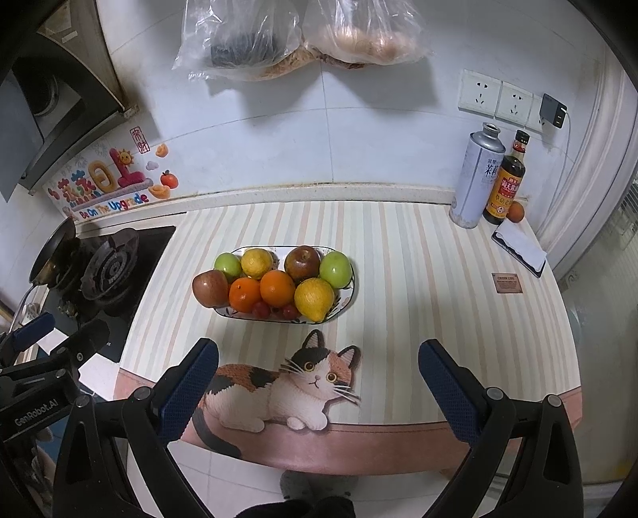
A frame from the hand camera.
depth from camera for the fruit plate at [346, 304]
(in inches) 15in
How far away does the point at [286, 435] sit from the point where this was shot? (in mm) 305mm
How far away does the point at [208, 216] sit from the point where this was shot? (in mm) 611mm
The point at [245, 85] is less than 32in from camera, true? Yes
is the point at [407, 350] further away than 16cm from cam Yes
